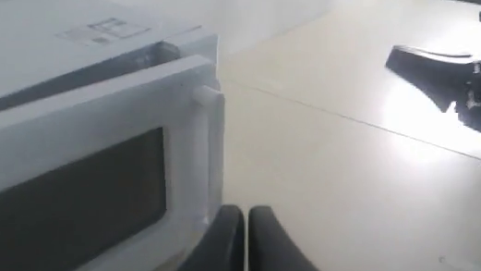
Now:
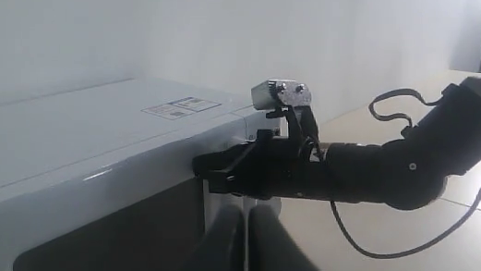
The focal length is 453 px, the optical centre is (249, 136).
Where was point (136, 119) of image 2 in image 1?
[48, 46]
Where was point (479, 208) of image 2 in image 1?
[400, 133]
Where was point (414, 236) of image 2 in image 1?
[344, 164]
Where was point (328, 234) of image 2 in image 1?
[262, 164]
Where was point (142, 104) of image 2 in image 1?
[55, 27]
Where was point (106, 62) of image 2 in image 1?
out of view
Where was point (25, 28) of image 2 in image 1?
out of view
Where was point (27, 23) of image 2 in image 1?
out of view
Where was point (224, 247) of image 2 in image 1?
on the gripper
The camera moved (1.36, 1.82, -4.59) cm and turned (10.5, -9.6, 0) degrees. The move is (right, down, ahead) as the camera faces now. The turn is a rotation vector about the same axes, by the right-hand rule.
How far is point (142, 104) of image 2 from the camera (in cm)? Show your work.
Match in image 1: (55, 27)
Lens distortion: small
Corrected for the turn = (55, 27) rotated by (-10.5, 9.6, 0) degrees = (143, 116)
Disparity in y = 116 − 104 = 12 px
Pixels from centre = 116 − 136 = -20 px
Depth = (focal length × move down − pixels from centre × move ahead) ÷ disparity = (453 × 1.82 − (-20) × (-4.59)) ÷ 12 = (824.46 − 91.8) ÷ 12 = 732.66 ÷ 12 = 61.1 cm
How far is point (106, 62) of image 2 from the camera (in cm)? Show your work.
Match in image 1: out of view, so can't triangulate
Depth ≈ 72.3 cm
